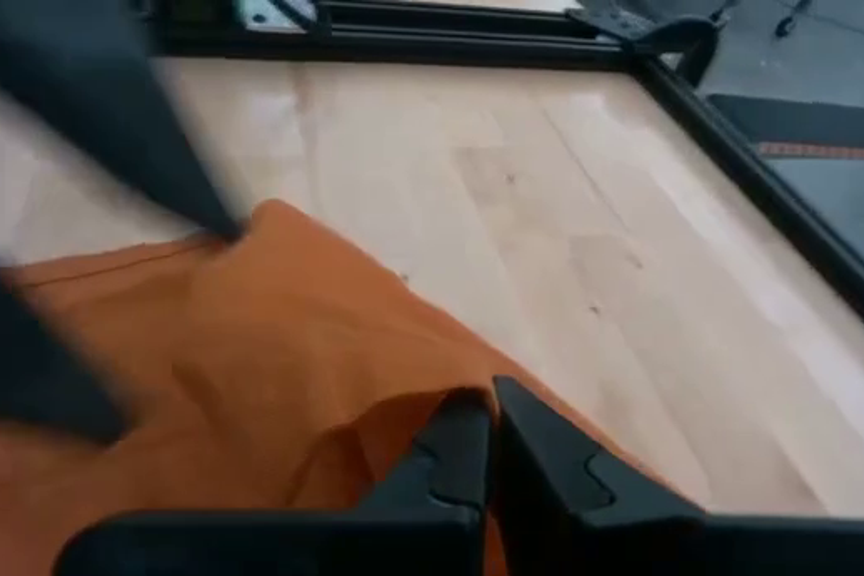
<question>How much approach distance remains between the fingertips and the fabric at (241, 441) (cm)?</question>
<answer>6.0</answer>
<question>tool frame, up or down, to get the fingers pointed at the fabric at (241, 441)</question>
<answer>down</answer>
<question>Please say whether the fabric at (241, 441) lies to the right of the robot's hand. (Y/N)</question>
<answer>N</answer>
